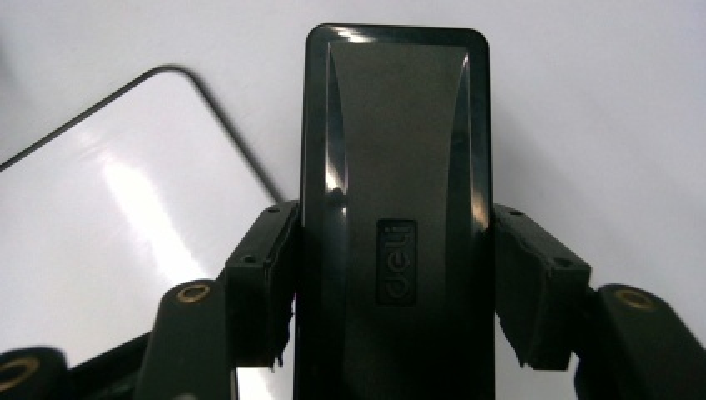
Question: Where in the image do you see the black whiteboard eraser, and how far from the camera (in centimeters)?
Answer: column 397, row 207, 8 centimetres

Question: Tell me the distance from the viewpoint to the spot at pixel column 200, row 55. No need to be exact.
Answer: Roughly 19 centimetres.

